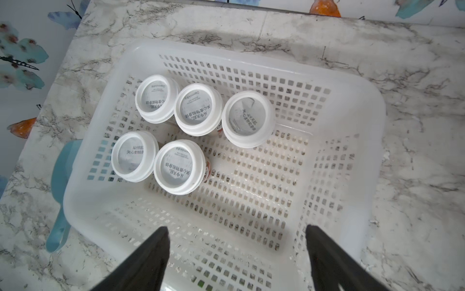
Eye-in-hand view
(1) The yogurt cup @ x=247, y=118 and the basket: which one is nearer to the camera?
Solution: The yogurt cup
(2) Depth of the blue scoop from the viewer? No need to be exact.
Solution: 29 centimeters
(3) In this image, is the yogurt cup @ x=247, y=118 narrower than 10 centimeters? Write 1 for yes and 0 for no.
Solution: 1
